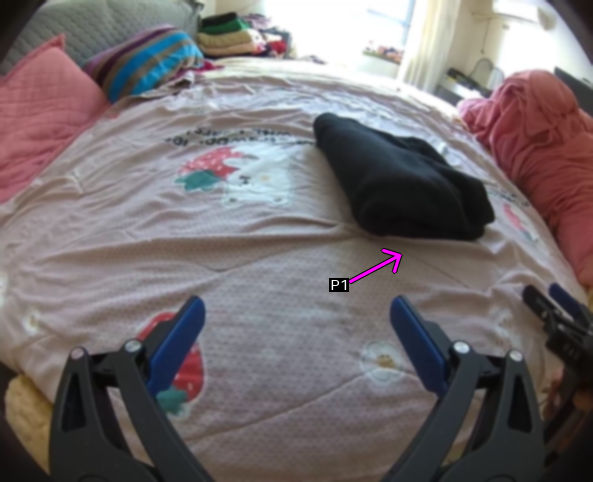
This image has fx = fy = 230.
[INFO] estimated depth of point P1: 20.3 cm
